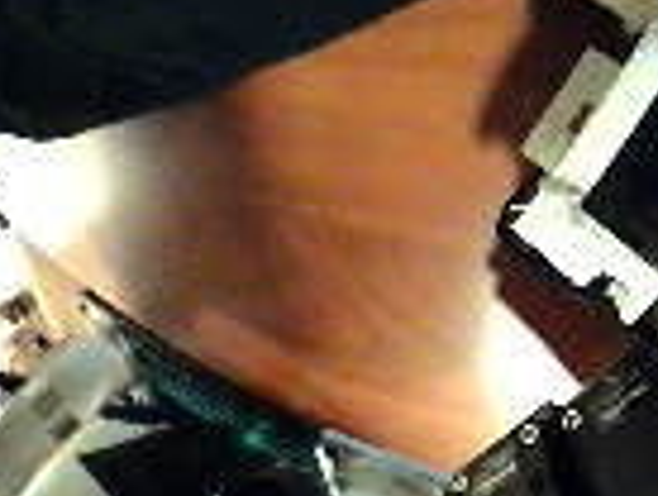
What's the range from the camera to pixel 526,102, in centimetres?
6.3 centimetres
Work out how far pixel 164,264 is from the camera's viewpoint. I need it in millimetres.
184 millimetres
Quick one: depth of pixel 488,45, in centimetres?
6.2 centimetres
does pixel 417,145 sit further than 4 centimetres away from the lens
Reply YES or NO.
YES
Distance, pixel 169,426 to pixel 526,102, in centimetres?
67.2 centimetres
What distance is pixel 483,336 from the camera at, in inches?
3.8 inches
